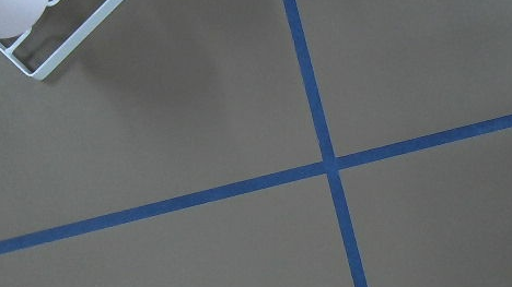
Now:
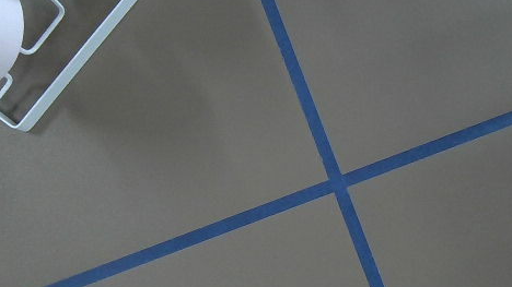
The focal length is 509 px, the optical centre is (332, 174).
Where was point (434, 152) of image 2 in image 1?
[424, 146]
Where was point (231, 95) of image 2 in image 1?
[240, 69]
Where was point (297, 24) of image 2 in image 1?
[310, 9]
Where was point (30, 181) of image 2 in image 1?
[39, 128]
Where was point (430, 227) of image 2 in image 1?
[411, 216]
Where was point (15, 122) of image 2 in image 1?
[31, 71]
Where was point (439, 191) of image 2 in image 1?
[424, 184]
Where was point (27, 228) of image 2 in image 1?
[33, 173]
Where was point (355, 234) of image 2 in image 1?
[341, 214]
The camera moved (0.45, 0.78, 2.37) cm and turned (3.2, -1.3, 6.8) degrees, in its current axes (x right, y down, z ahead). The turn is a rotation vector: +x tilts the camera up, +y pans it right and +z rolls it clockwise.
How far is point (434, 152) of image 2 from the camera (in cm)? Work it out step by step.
Same point in image 1: (424, 146)
Lens distortion: small
Without the rotation = (424, 146) rotated by (-3.2, 1.3, -6.8) degrees = (433, 163)
Disparity in y = 163 - 152 = 11 px
Pixels from centre = 163 - 174 = -11 px
Depth = (focal length * move down - pixels from centre * move ahead) / disparity = (509 * 0.78 - (-11) * 2.37) / 11 = (397.02 - (-26.07)) / 11 = 423.09 / 11 = 38.5 cm
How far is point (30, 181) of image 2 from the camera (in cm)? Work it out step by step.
Same point in image 1: (39, 128)
Lens distortion: small
Without the rotation = (39, 128) rotated by (-3.2, 1.3, -6.8) degrees = (53, 191)
Disparity in x = 53 - 30 = 23 px
Pixels from centre = 53 - 332 = -279 px
Depth = (focal length * move right - pixels from centre * move ahead) / disparity = (509 * 0.45 - (-279) * 2.37) / 23 = (229.05 - (-661.23)) / 23 = 890.28 / 23 = 38.7 cm
